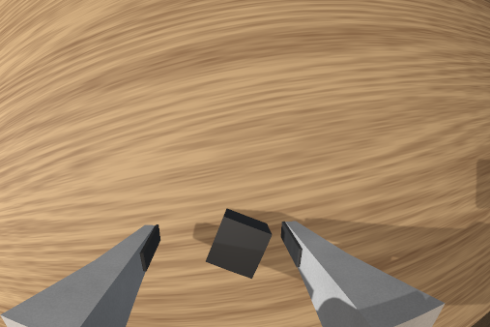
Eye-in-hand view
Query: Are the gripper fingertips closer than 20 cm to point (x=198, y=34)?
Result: yes
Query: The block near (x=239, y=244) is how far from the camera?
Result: 12.3 cm
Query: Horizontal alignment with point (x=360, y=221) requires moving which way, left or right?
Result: right
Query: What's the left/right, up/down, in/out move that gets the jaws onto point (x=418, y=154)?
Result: right by 15.1 cm, up by 4.7 cm, forward by 1.1 cm
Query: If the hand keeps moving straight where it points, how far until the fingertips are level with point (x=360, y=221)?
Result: 0.7 cm
